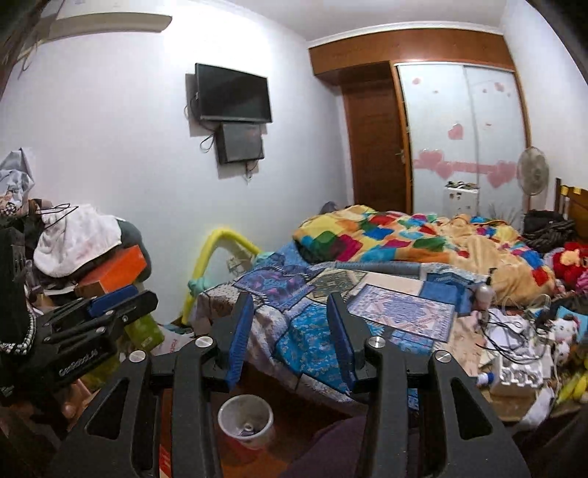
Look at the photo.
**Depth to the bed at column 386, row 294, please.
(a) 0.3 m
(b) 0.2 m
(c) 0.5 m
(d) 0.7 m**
d

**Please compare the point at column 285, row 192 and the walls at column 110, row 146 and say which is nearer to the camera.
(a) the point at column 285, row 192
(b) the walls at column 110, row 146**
b

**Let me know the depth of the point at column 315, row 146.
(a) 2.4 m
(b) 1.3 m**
a

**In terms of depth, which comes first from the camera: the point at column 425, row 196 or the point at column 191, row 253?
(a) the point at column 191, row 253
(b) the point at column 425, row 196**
a

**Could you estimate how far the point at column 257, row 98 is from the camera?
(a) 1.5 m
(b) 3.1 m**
a

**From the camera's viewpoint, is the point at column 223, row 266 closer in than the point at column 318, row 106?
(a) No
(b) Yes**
b

